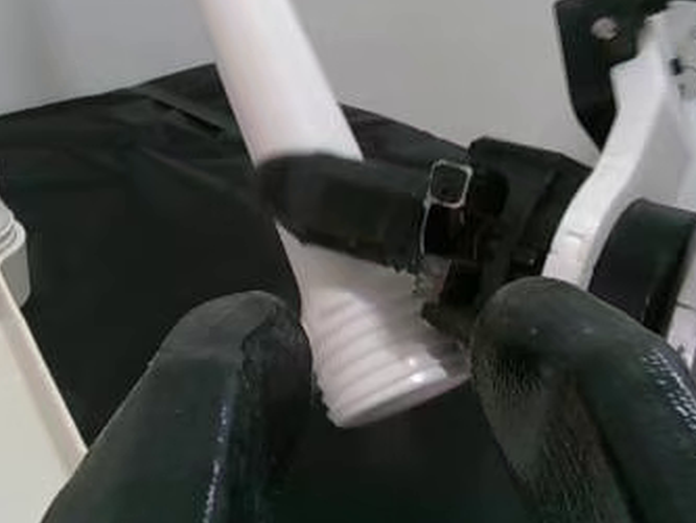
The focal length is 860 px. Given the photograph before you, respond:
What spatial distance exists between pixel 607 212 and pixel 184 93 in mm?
550

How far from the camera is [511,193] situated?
210 mm

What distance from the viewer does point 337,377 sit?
0.773 ft

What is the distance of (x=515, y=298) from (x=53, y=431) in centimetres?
28.9

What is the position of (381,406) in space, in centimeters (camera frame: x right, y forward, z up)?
(0.9, 23.1, -3.9)

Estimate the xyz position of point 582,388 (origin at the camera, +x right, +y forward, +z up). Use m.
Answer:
(0.019, 0.072, -0.011)

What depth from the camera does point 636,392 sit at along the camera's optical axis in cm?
6.8

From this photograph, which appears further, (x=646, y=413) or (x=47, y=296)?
(x=47, y=296)

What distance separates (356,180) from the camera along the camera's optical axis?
0.22 metres

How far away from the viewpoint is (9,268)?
1.419 feet

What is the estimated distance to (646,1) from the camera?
0.22m

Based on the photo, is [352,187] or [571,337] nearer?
[571,337]

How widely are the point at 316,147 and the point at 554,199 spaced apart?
72 millimetres

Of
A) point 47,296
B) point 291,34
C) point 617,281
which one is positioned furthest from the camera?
point 47,296

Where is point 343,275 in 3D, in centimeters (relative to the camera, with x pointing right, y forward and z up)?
(-0.1, 23.6, -0.4)

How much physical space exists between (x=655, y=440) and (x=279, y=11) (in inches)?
9.04

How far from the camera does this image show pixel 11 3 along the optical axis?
0.58m

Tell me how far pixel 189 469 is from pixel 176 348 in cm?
2.1

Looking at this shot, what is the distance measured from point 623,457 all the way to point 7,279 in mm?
419

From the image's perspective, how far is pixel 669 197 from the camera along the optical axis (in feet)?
0.73

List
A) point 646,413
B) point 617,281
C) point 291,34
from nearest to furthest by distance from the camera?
point 646,413 < point 617,281 < point 291,34

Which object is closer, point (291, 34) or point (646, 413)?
point (646, 413)

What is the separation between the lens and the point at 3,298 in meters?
0.41
